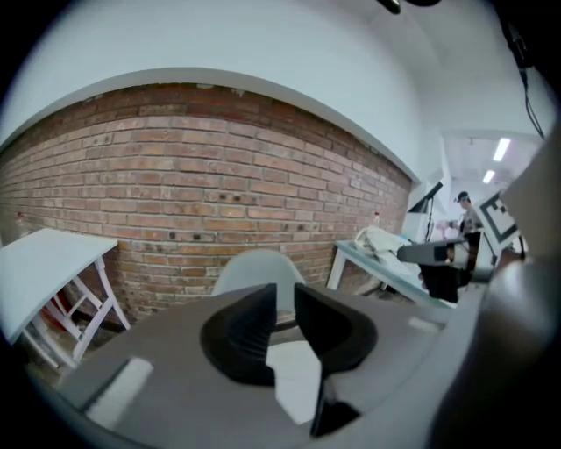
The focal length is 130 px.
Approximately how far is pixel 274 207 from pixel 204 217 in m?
0.32

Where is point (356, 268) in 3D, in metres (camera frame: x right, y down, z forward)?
(0.655, 0.423, 1.044)

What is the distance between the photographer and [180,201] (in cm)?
46.6

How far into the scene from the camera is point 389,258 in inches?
20.56

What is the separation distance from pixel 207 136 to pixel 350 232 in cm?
100.9

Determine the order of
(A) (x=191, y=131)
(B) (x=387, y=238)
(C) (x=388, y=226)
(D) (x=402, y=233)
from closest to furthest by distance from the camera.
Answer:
(A) (x=191, y=131)
(B) (x=387, y=238)
(C) (x=388, y=226)
(D) (x=402, y=233)

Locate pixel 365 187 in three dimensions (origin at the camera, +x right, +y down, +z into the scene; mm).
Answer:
(598, -245, 851)

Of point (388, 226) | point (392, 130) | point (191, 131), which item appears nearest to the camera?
point (191, 131)

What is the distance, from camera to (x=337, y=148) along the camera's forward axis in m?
0.68

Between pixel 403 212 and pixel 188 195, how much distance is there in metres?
1.99

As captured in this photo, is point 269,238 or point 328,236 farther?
point 328,236

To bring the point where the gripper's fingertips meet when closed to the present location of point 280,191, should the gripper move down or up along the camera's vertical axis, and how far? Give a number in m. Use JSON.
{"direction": "up", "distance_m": 0.194}

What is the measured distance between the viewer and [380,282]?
1428 millimetres

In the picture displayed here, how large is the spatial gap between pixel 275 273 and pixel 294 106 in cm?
78.0

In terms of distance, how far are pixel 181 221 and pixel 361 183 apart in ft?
3.53

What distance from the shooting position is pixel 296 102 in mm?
463

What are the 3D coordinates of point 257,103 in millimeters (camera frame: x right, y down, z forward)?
(-112, -527, 474)

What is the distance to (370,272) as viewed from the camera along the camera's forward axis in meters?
0.60

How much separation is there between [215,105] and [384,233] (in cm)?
101.3

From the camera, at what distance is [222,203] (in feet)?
1.76

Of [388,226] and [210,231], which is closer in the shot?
[210,231]

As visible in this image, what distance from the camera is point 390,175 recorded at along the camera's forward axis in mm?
966

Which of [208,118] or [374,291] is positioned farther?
[374,291]

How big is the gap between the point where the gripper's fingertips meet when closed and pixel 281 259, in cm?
42.0

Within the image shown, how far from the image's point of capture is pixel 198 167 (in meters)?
0.46

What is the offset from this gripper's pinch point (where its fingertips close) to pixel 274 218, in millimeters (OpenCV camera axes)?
(-44, -65, 533)

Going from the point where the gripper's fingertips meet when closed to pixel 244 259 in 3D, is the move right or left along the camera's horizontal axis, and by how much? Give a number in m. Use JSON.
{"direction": "left", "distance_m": 0.145}
